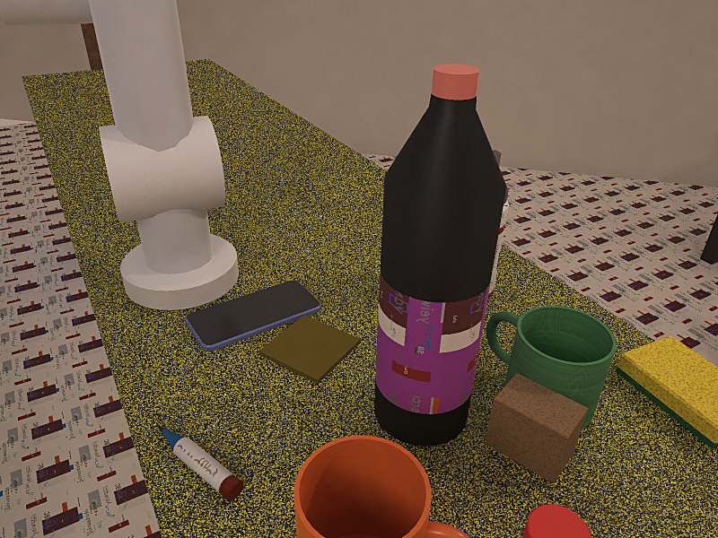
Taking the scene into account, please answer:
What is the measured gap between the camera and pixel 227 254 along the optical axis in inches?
27.65

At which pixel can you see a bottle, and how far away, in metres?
[436, 264], 0.398 metres

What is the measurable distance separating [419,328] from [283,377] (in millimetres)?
195

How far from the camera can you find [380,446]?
0.367 m

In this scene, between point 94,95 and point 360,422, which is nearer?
point 360,422

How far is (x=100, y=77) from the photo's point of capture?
1574mm

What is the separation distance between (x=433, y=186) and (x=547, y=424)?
217mm

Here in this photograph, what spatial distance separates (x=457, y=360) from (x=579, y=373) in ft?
0.362

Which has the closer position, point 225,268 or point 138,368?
point 138,368

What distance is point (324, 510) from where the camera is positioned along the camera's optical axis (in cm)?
39.0

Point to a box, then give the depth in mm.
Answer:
[535,426], 453 mm

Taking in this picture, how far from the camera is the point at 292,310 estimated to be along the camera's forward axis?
0.650m

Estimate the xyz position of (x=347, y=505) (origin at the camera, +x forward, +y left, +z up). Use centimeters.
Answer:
(40.1, 0.8, -16.8)

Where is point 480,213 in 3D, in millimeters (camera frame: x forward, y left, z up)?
(381, -82, 37)

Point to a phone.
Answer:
(250,315)

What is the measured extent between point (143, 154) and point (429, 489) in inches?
17.21

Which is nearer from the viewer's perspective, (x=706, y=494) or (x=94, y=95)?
(x=706, y=494)

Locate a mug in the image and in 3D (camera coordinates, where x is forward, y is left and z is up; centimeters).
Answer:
(559, 342), at (55.7, -19.8, -7.3)

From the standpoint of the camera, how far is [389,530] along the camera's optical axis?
40.7 cm

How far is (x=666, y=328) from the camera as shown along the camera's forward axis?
2171mm

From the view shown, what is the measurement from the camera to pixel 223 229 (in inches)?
32.75
